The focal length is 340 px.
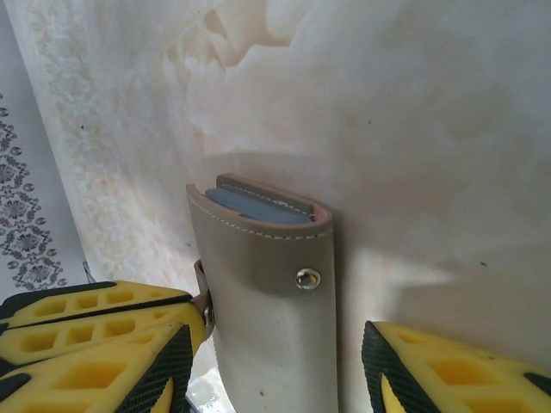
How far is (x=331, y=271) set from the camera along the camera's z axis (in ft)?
0.322

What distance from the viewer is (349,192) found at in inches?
3.73

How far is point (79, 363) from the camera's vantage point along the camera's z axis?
6.9 centimetres

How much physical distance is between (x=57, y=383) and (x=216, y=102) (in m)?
0.104

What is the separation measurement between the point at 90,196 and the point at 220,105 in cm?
31.7

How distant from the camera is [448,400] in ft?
0.183

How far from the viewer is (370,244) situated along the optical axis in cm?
9.4

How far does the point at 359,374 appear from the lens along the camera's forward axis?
11.5cm

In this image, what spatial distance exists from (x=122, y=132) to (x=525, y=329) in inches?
9.36

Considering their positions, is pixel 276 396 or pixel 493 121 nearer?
pixel 493 121

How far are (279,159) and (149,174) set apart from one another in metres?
0.129

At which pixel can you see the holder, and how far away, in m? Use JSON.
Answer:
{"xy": [267, 301], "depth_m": 0.100}

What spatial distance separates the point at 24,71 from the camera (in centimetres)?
50.5

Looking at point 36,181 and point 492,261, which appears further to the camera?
point 36,181

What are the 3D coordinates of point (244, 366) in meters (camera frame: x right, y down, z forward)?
(-0.011, 0.057, 0.123)

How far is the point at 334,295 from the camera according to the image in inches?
4.22

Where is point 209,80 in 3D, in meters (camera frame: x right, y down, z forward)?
(-0.026, -0.051, 0.132)

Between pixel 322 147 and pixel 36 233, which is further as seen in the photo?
pixel 36 233
